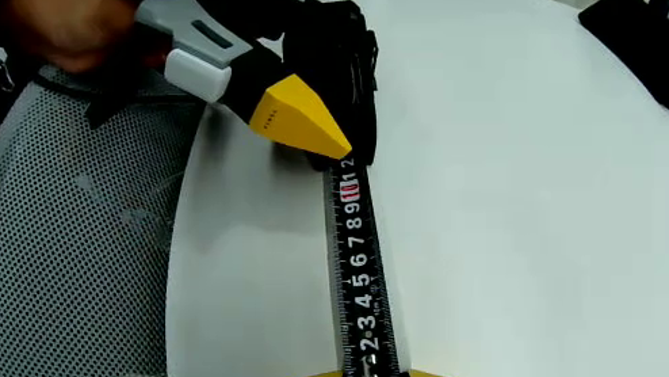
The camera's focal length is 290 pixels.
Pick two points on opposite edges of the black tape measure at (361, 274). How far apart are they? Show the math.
Actual size ≈ 2.3 cm
Opposite edges: (333, 279), (382, 271)
Size in the image = √((382 - 333)² + (279 - 271)²) = 50 px
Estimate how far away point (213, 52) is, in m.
0.10
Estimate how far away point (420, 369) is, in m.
0.13
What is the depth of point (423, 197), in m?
0.17
